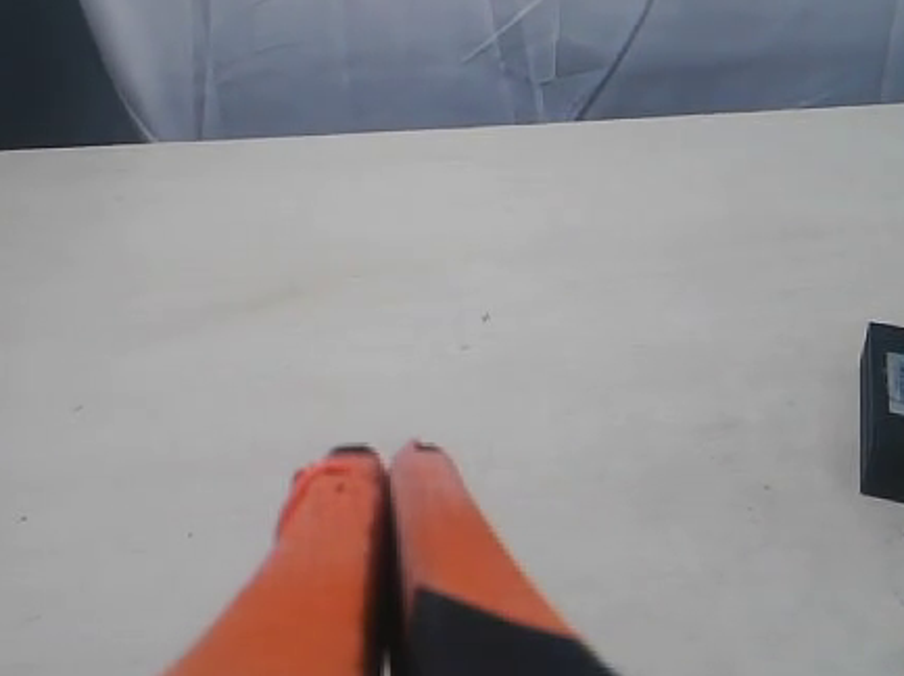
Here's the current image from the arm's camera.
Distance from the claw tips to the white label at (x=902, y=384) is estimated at 34.9 cm.
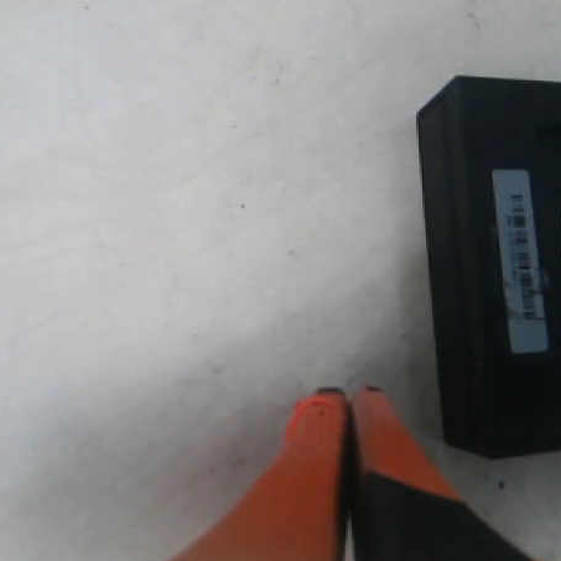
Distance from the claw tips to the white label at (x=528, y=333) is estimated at 4.3 cm.
